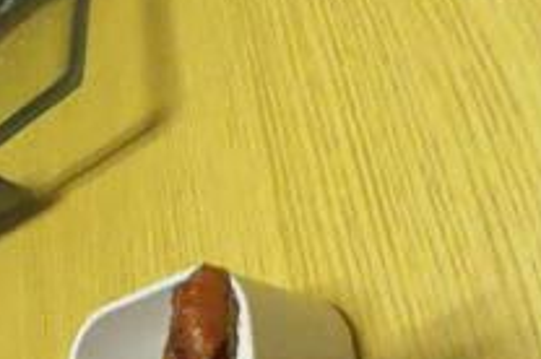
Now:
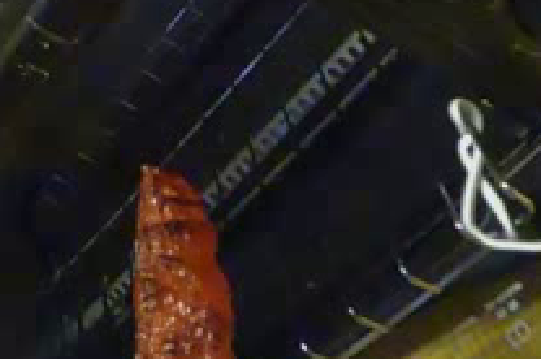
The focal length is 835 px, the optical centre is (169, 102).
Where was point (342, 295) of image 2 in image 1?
out of view
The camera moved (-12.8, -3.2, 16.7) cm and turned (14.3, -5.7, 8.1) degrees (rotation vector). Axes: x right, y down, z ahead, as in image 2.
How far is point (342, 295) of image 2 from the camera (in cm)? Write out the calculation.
In image 1: out of view, so can't triangulate
Estimated depth ≈ 26.0 cm
